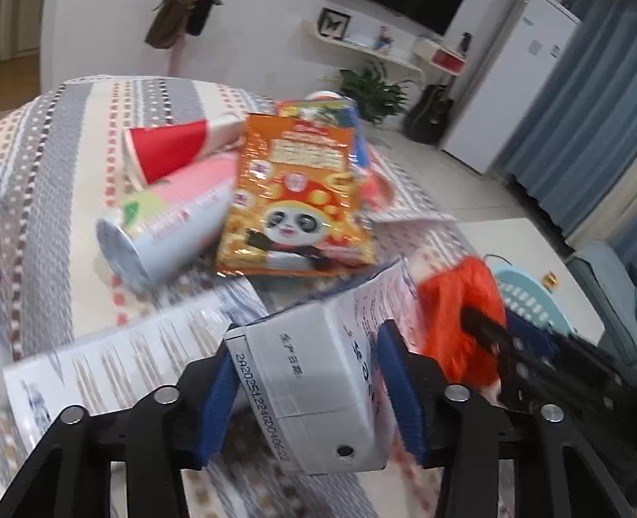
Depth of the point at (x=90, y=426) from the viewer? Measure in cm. 6.1 cm
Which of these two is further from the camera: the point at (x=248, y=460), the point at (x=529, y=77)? the point at (x=529, y=77)
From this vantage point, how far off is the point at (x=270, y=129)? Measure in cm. 20.3 cm
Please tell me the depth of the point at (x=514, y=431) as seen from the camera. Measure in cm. 6.5 cm
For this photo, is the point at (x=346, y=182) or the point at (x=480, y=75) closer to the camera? the point at (x=346, y=182)
